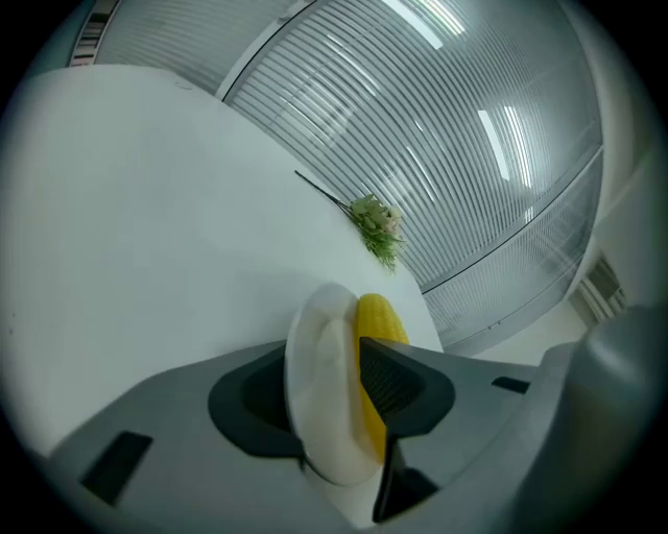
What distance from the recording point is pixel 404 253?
0.580 metres

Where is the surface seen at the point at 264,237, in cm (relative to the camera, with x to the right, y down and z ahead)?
(-6.7, -2.7, 14.4)

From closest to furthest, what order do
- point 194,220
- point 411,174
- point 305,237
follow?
point 194,220 → point 305,237 → point 411,174

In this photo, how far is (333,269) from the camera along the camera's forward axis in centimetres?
20.2

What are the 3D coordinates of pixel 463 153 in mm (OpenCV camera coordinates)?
(389, -335, 332)

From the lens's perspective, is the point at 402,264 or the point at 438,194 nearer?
the point at 438,194

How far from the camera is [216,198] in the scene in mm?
122

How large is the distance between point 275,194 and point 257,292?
0.151 meters

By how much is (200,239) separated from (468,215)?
0.710 metres

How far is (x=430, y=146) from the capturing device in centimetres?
33.7

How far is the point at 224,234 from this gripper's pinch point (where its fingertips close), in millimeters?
125

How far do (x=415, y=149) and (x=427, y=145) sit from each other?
0.123 ft

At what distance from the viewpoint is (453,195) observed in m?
0.421

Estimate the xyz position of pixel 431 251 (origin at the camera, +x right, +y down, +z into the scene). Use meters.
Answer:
(0.390, -0.053, 0.571)

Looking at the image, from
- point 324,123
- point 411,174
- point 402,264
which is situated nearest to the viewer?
point 324,123

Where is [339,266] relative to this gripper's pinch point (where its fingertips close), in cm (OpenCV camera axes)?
(0.0, -5.2, 10.8)

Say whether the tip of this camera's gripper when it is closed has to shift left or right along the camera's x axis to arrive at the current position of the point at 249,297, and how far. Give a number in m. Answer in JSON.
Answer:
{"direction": "left", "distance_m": 0.067}

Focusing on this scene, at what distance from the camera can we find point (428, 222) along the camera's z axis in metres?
0.491

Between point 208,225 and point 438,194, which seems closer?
point 208,225

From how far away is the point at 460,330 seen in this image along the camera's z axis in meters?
1.069

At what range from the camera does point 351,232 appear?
1.097ft

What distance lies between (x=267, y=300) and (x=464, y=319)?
54.59 inches

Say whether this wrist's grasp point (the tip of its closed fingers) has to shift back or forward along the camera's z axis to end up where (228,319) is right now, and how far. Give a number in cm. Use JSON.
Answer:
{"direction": "back", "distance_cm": 2.7}

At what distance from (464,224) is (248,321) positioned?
70.1cm

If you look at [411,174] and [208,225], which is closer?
[208,225]

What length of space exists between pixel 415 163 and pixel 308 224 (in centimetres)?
38.6

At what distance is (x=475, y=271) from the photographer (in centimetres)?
63.3
